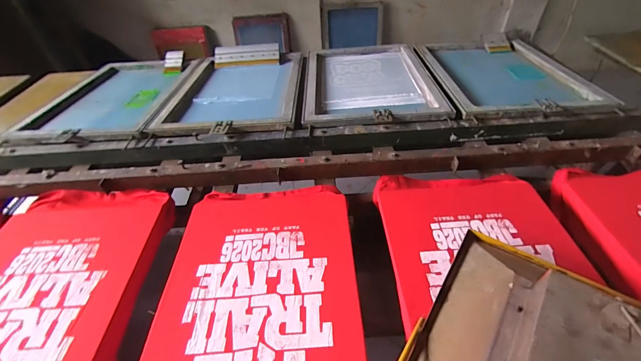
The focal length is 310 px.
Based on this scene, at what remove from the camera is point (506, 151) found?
82.6 centimetres

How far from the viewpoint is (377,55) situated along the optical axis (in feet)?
4.402

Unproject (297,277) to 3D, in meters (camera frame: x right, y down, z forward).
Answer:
(-0.048, 0.203, 0.642)

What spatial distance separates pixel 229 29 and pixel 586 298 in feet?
8.472

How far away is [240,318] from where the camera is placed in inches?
23.07

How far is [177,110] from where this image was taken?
1.038 metres

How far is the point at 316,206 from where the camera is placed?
30.77 inches

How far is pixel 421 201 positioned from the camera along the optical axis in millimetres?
798

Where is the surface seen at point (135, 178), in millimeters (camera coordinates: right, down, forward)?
(-505, -5, 838)

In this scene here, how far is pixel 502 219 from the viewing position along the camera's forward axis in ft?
2.348

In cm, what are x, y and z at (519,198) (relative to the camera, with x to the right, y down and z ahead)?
(50.7, 4.7, 78.1)

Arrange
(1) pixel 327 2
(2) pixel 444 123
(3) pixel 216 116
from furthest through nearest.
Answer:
1. (1) pixel 327 2
2. (3) pixel 216 116
3. (2) pixel 444 123

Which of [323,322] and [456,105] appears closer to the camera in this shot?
[323,322]

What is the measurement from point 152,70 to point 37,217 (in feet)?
2.574

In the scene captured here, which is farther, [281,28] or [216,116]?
[281,28]

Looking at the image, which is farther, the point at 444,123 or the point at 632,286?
the point at 444,123

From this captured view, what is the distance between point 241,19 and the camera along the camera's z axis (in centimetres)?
221.9

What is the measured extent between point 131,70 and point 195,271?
109.7 centimetres

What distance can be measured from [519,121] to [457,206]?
36.2 centimetres

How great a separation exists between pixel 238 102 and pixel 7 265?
0.751m

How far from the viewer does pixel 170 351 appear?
0.541 metres

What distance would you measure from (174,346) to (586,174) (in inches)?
41.23

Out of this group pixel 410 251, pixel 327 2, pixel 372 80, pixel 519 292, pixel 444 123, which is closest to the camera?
pixel 519 292
